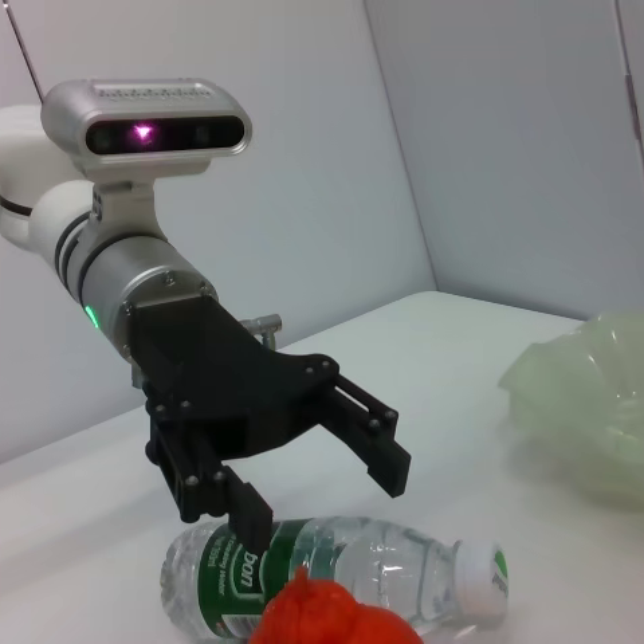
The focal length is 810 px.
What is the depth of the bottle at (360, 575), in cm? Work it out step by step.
Real size: about 17.3 cm
Opposite edges: (161, 583), (506, 570)
Size in pixels = sqrt((506 - 161)^2 + (583 - 570)^2) = 345 px
Distance from the camera = focal length * real size / size in pixels = 810 * 17.3 / 345 = 40.6 cm
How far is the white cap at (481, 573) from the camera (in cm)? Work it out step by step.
Real size: about 3.0 cm
Opposite edges: (481, 546), (481, 617)
Size in pixels = 617 - 546 = 71 px
Distance from the camera = focal length * real size / size in pixels = 810 * 3.0 / 71 = 34.2 cm
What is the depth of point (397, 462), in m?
0.357
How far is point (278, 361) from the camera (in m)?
0.374
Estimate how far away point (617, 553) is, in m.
0.422
